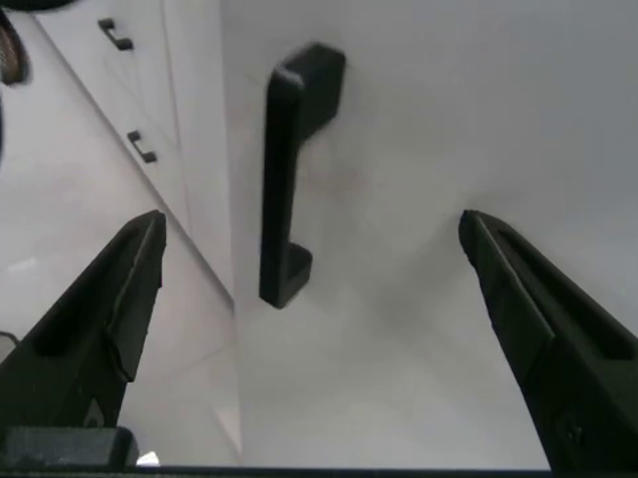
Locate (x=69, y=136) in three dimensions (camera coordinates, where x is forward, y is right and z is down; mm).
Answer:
(1118, -675, -280)

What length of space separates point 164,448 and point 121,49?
1.959ft

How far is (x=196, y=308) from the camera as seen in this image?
81.3 centimetres

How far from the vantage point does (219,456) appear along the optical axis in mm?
645

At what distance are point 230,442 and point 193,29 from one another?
1.897 feet

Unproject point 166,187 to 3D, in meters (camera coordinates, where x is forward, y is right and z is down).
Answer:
(0.672, -0.242, -0.082)

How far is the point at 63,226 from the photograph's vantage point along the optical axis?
2.976 feet

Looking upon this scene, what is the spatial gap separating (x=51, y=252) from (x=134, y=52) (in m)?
0.505

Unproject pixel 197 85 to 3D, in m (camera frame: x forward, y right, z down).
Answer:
(0.451, -0.130, -0.164)

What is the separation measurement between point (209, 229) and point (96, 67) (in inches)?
17.76

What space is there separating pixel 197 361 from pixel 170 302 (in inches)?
5.50

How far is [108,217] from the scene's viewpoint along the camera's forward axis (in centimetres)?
94.1

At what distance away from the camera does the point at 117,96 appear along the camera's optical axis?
726mm

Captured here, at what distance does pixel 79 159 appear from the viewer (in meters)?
1.061

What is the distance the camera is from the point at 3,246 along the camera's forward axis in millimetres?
854

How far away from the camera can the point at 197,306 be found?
0.819 m

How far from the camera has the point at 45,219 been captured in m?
0.913
